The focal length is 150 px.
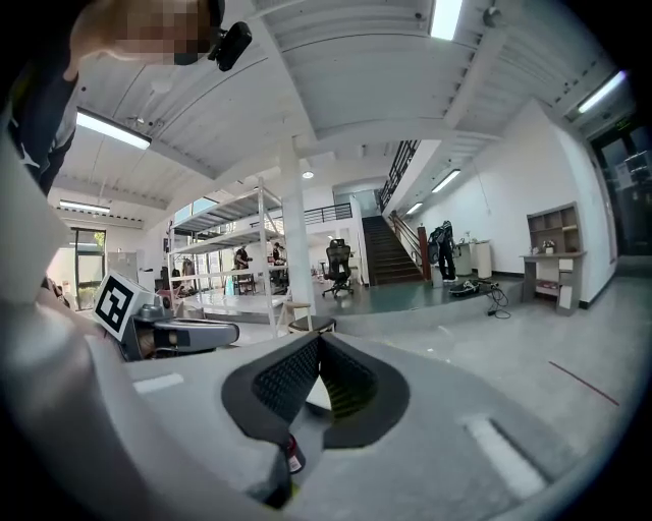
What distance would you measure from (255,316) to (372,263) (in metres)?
2.713

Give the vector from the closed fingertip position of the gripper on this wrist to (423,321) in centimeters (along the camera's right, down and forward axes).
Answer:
(129.6, 78.0, 160.0)

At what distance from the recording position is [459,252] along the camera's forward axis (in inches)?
114.47

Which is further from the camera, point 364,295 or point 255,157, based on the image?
point 364,295

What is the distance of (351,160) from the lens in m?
6.784

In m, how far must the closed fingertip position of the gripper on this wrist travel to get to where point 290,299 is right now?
1.891

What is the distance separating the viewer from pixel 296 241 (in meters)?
1.906

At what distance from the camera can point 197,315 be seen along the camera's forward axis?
7.809 feet

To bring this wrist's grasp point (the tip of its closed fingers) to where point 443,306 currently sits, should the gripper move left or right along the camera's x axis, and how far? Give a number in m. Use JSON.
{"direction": "right", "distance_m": 1.559}

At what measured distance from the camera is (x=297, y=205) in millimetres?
1938

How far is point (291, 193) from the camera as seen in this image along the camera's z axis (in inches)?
76.91

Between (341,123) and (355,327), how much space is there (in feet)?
9.164

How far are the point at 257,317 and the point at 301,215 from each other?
68.40 inches

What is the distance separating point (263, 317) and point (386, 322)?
1.815 meters

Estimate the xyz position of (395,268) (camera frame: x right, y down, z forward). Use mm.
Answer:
(1902, 300, 3838)

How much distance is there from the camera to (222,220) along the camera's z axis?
2184 mm

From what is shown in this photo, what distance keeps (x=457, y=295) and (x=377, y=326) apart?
4.133 ft

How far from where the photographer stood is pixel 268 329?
78.23 inches

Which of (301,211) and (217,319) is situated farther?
(217,319)

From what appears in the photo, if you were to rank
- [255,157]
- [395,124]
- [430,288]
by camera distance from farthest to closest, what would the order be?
[430,288] → [255,157] → [395,124]

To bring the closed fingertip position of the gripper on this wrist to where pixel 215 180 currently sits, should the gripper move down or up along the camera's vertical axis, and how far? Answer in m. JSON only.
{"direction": "up", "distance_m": 1.446}

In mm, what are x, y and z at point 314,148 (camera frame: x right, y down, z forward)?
(-133, -1557, 1933)

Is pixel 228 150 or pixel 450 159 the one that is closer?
pixel 228 150

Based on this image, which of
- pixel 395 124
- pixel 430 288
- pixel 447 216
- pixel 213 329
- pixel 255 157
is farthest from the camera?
pixel 447 216

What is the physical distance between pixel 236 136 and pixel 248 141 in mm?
189

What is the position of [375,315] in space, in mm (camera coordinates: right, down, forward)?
(656, 752, 1828)

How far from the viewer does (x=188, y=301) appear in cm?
190.0
